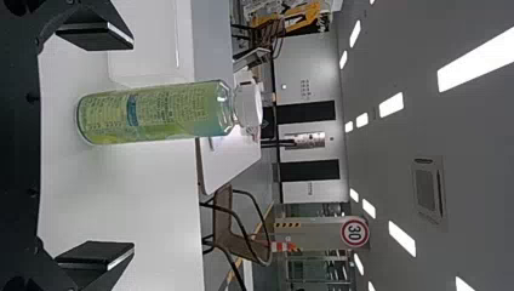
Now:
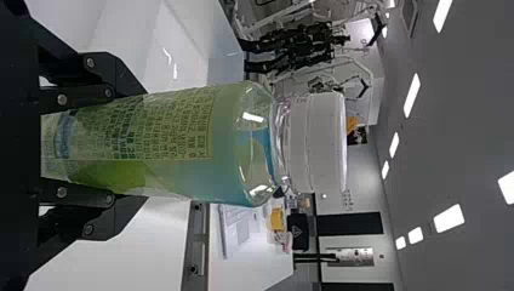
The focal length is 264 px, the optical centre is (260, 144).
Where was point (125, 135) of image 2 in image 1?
moved
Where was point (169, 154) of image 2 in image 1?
moved
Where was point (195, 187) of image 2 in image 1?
moved
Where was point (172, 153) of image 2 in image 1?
moved
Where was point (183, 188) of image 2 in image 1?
moved
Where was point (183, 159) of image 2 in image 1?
moved
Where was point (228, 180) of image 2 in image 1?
moved
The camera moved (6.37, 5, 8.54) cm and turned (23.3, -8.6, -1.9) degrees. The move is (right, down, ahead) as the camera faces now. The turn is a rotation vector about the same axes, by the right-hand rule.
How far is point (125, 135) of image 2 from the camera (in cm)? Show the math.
In image 1: it moved, so can't triangulate
Depth ≈ 10.9 cm
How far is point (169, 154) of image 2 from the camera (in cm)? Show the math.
In image 1: it moved, so can't triangulate
Depth ≈ 10.4 cm
